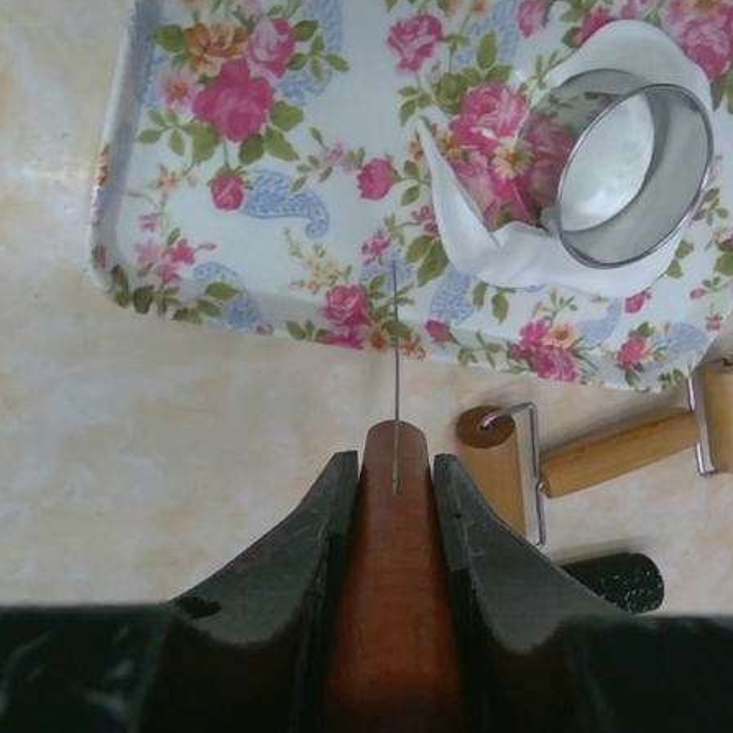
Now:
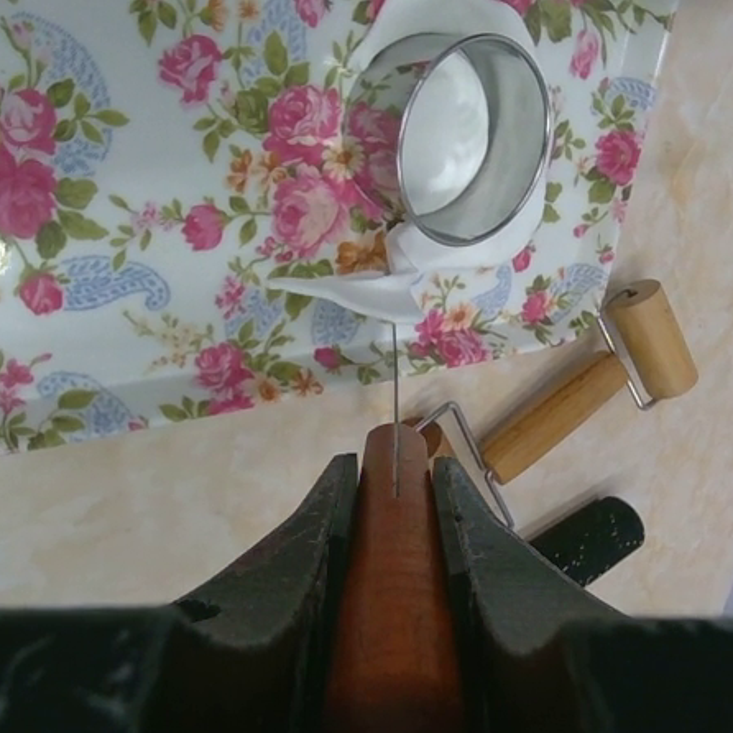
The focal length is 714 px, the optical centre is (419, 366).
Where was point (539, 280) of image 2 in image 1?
[645, 327]
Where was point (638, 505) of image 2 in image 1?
[664, 573]
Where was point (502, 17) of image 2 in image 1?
[692, 76]
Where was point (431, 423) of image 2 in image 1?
[506, 416]
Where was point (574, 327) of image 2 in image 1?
[662, 381]
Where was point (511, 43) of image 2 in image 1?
[695, 100]
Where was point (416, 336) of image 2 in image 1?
[519, 339]
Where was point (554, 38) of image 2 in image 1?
[731, 110]
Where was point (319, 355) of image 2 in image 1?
[430, 326]
